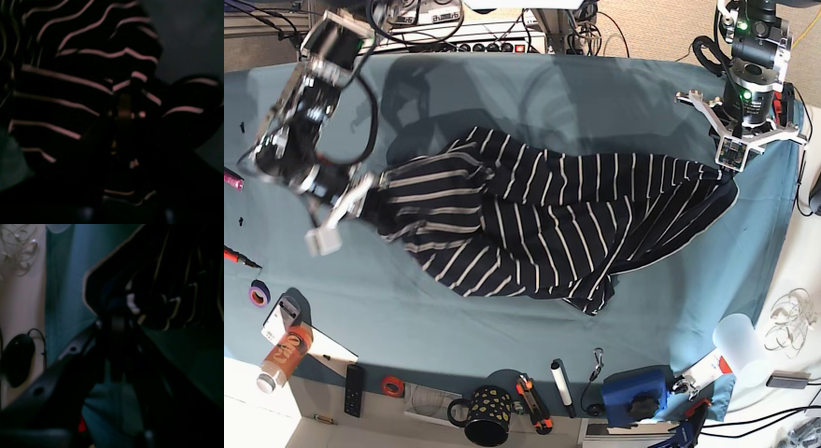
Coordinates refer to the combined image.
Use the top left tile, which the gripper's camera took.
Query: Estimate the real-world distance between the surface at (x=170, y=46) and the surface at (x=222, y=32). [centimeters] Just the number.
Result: 5.8
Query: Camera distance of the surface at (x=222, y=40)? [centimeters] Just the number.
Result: 17.5
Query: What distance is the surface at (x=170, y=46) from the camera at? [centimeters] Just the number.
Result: 20.1
